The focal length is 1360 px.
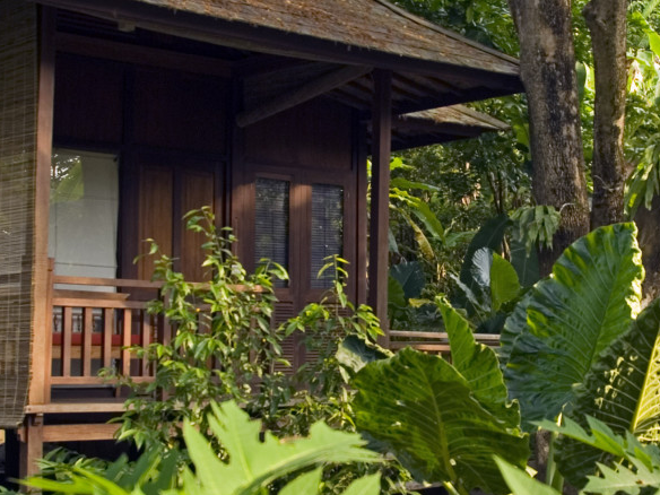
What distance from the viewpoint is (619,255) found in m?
5.30

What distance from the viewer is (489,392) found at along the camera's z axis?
5.03 meters

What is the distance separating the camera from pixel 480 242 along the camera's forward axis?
13.9m

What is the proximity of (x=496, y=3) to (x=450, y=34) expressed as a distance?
5.25 metres

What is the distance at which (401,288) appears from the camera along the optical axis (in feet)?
45.6

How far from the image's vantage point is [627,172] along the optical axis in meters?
10.1

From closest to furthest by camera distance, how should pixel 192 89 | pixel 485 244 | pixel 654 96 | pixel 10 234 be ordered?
pixel 10 234, pixel 192 89, pixel 485 244, pixel 654 96

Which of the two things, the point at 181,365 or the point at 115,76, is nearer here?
the point at 181,365

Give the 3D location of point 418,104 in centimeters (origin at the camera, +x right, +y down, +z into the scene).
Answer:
(73, -116, 1107)

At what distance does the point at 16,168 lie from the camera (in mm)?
8747

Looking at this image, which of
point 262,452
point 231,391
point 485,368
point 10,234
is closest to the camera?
point 262,452

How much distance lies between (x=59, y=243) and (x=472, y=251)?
514cm

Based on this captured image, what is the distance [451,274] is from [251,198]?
5.21 metres

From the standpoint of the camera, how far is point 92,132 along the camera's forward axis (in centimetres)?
1011

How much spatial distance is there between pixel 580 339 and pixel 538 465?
1.79m

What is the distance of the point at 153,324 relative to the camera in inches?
326

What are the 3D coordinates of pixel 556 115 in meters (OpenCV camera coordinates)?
(1.60, -0.93, 9.52)

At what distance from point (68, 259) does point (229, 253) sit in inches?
123

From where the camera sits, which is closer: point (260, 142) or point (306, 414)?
point (306, 414)

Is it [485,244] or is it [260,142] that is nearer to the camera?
[260,142]

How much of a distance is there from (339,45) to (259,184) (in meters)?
2.23

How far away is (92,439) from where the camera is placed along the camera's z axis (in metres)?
8.70

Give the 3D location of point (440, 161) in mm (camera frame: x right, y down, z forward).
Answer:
(1393, -1085, 17054)
